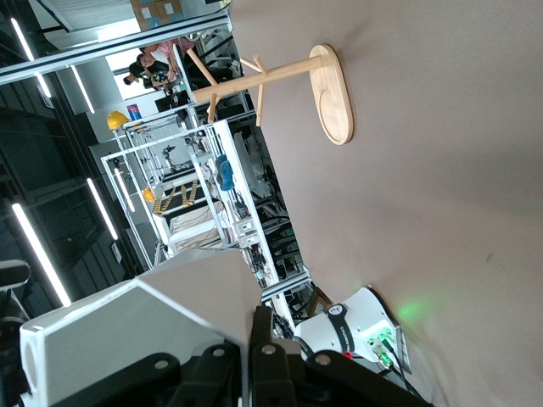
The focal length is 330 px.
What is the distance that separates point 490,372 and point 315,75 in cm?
67.9

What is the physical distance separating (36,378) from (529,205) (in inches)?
18.95

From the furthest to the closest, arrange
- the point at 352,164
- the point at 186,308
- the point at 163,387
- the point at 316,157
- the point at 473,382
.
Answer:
the point at 316,157, the point at 352,164, the point at 473,382, the point at 186,308, the point at 163,387

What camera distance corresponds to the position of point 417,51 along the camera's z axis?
18.32 inches

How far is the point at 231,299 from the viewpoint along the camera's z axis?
0.153 meters

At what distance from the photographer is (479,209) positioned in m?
0.459

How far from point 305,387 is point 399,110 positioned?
53.1 cm

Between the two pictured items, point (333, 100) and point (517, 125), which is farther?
point (333, 100)

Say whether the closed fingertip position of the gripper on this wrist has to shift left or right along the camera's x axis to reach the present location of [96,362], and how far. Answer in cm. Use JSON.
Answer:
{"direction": "left", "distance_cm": 7.2}

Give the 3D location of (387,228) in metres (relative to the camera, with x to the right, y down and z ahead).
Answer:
(0.251, 0.052, 0.723)

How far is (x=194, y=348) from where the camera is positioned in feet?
0.530

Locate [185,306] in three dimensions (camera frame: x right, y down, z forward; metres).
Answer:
(-0.039, 0.045, 0.144)

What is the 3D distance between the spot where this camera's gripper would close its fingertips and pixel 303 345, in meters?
0.756

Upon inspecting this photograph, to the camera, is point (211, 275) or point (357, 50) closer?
point (211, 275)

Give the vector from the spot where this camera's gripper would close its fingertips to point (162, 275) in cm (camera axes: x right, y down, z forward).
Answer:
(-4.5, -2.4, 0.2)

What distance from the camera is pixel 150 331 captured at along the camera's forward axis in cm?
16.4

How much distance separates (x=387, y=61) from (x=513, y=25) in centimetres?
21.3

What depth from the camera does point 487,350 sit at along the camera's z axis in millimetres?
545

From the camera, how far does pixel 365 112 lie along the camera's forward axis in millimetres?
644

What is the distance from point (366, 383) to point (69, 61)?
144.2cm

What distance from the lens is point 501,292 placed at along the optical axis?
0.473 m

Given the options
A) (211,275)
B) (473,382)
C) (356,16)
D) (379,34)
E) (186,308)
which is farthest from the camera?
(473,382)

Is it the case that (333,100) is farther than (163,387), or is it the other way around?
(333,100)

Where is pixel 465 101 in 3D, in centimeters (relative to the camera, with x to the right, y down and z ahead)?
(24.6, -13.3, 41.8)

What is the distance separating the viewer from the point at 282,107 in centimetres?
109.4

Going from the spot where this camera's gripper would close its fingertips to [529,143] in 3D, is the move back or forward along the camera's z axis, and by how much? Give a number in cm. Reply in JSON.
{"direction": "forward", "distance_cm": 19.6}

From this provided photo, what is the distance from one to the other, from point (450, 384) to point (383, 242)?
0.331 m
